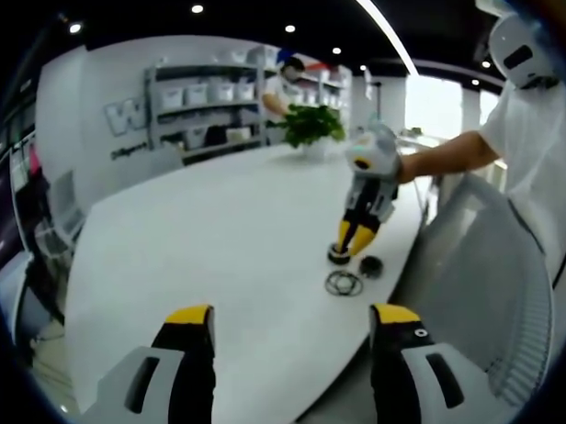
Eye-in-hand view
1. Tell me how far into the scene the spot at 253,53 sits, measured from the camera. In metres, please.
2.057 m or so.
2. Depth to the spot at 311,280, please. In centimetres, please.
28.6 cm.
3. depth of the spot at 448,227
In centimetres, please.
Roughly 26.5 cm from the viewpoint.
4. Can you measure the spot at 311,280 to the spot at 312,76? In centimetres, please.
Just about 380.5 cm.
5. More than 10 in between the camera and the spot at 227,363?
No.
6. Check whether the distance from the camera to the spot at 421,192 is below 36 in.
Yes.
